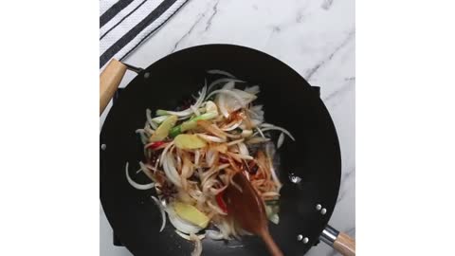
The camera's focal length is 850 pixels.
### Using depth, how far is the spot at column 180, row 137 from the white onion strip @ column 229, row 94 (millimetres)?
95 mm.

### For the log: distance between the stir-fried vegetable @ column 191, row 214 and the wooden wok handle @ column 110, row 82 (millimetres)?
227 mm.

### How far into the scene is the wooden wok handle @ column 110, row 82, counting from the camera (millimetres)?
1107 mm.

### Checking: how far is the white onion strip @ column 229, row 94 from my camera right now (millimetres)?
1216 mm.

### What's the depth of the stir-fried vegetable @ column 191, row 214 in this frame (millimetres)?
1199 mm.

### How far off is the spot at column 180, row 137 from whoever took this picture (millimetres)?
1194 mm.

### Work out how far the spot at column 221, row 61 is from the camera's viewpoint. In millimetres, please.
1191 mm.

